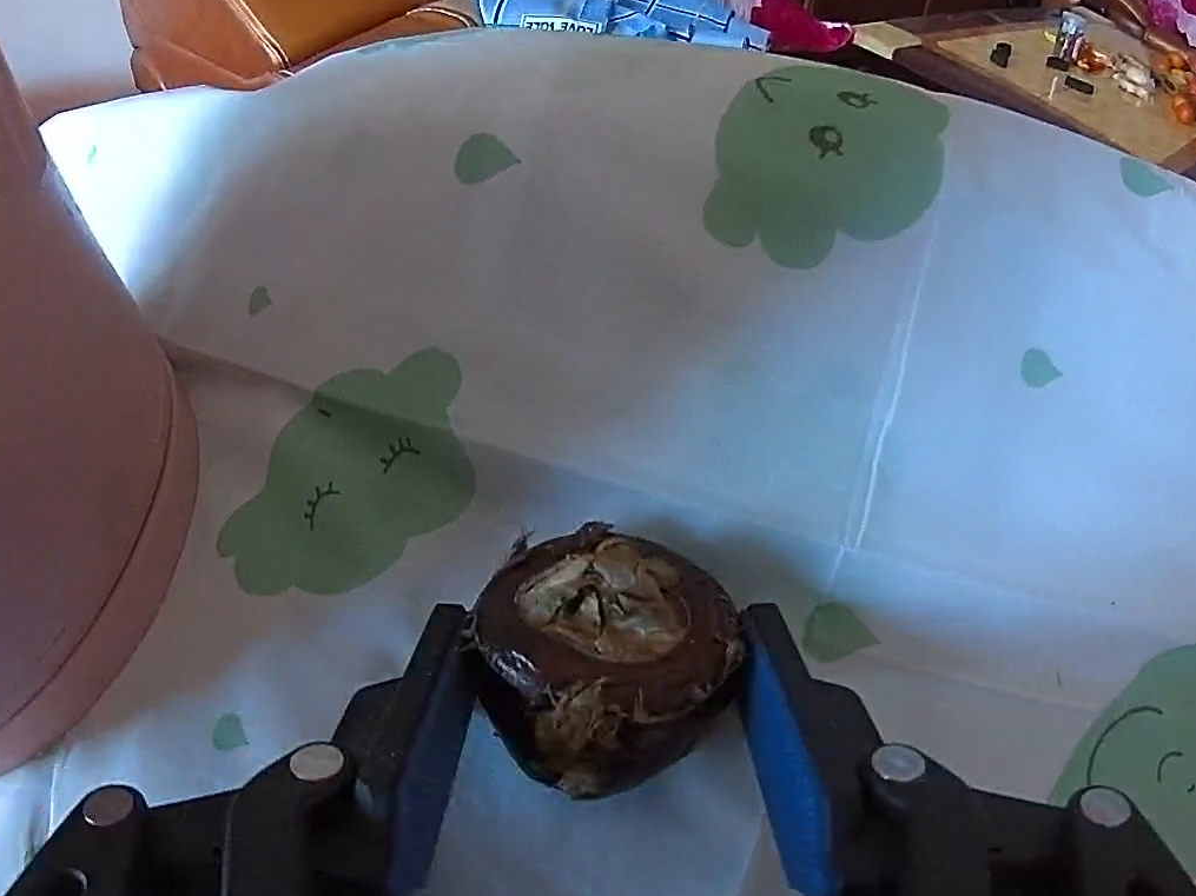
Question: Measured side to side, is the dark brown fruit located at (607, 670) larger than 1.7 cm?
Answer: Yes.

